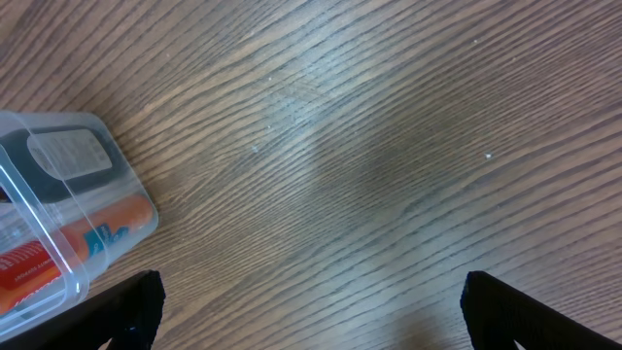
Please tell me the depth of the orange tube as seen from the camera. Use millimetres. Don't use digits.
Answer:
one hundred sixty-five millimetres
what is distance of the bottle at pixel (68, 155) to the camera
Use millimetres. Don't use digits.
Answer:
two hundred twelve millimetres
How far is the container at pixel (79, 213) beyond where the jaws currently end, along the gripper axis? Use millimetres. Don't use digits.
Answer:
ninety-five millimetres
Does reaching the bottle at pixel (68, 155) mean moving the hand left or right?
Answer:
left
